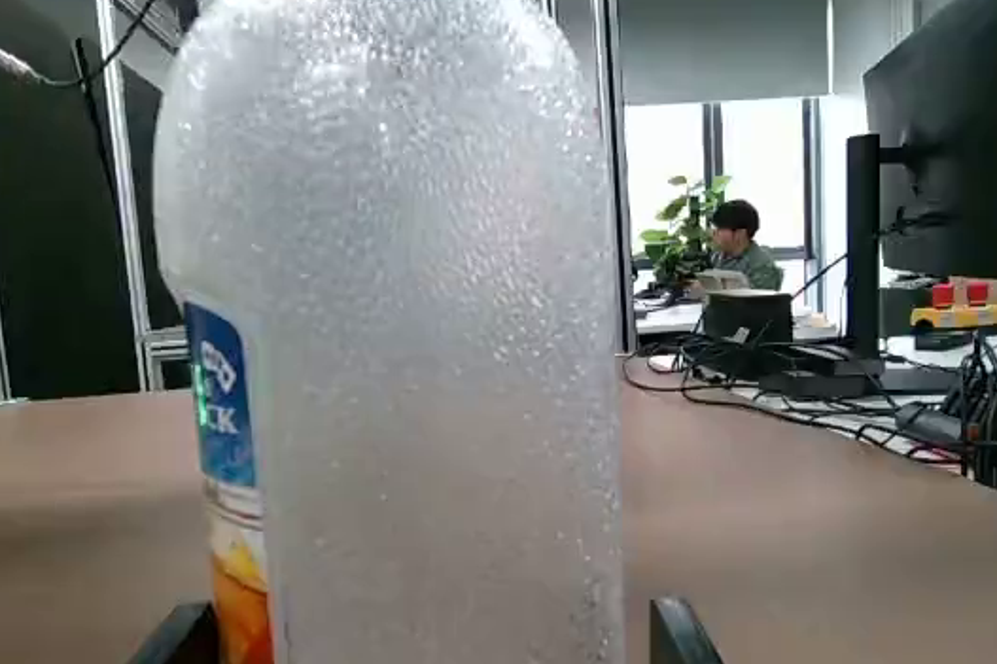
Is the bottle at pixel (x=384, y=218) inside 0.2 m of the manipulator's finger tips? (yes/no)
Yes.
